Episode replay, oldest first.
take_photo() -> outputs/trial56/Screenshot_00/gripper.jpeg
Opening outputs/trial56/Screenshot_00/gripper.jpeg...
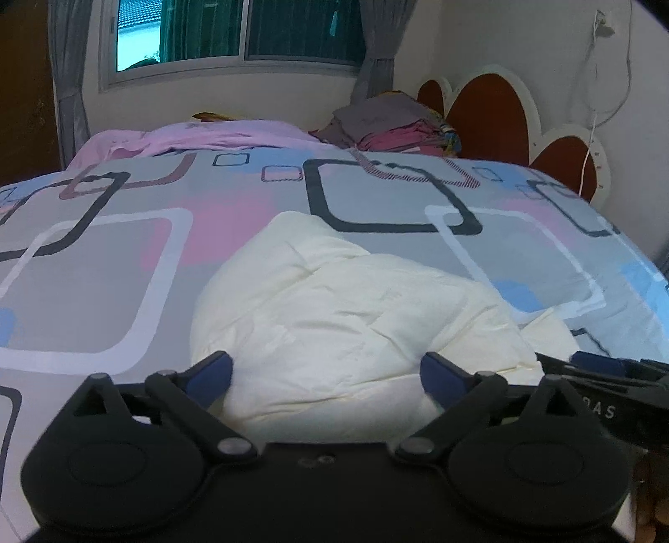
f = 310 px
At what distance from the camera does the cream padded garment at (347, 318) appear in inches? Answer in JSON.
{"value_in": 5.7}
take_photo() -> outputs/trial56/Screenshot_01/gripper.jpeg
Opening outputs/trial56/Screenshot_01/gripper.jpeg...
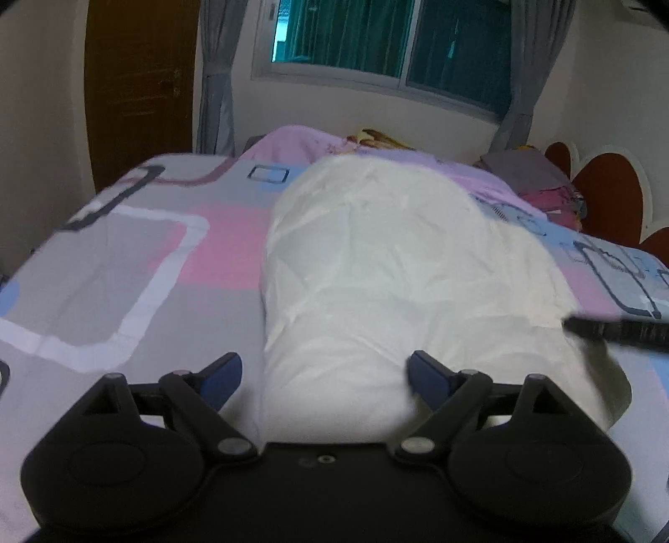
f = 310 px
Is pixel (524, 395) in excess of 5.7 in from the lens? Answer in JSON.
{"value": false}
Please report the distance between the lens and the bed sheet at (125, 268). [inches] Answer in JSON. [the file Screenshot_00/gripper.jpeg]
{"value_in": 10.3}
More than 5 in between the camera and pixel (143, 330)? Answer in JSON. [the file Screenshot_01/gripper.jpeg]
{"value": true}
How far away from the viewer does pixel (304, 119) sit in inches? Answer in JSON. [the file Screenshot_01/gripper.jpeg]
{"value_in": 63.0}
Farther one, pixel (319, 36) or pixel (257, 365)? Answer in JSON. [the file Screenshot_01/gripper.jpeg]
{"value": "pixel (319, 36)"}
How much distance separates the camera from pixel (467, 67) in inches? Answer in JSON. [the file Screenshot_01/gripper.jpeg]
{"value_in": 56.8}
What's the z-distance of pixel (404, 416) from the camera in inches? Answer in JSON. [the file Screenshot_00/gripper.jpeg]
{"value_in": 5.0}
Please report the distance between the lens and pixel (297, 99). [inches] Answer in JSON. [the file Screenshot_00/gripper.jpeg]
{"value_in": 63.6}
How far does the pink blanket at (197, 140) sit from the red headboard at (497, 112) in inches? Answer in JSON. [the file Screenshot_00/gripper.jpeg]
{"value_in": 51.3}
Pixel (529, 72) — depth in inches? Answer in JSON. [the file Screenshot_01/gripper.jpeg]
{"value_in": 51.4}
